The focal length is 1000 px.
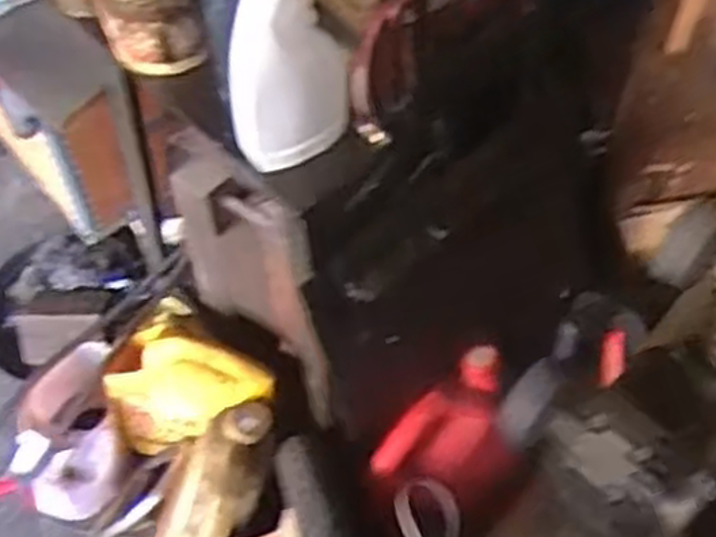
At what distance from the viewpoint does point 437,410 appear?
118.0 centimetres

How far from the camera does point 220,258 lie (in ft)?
4.377

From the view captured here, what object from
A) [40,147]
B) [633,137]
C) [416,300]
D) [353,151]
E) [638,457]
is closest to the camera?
[638,457]

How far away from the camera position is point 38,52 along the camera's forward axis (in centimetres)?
122.6

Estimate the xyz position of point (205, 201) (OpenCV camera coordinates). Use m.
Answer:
(-0.185, -0.082, 1.228)

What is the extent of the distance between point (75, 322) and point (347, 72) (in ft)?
2.505

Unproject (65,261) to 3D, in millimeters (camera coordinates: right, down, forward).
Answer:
(-446, -11, 1552)

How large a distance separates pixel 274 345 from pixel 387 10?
0.624 m

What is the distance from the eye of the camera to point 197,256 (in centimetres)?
134.6

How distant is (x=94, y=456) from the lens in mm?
1372

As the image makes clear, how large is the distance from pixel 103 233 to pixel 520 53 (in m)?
0.746

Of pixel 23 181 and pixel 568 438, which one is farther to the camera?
pixel 23 181

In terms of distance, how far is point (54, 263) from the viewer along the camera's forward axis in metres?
1.548

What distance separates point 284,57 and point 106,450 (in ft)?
2.505

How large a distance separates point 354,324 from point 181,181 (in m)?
0.273

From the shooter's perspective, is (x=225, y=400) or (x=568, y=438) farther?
(x=225, y=400)

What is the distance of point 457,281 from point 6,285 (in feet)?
2.690

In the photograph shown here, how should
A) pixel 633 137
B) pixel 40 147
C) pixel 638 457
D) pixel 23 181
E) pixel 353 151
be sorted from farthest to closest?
1. pixel 23 181
2. pixel 633 137
3. pixel 40 147
4. pixel 353 151
5. pixel 638 457

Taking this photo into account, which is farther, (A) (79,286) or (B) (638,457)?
(A) (79,286)

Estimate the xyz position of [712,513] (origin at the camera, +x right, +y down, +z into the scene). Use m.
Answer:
(0.358, 0.247, 0.987)

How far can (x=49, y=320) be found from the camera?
4.887 feet

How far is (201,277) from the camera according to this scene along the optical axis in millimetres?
1384

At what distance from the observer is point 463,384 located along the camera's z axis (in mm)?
1227
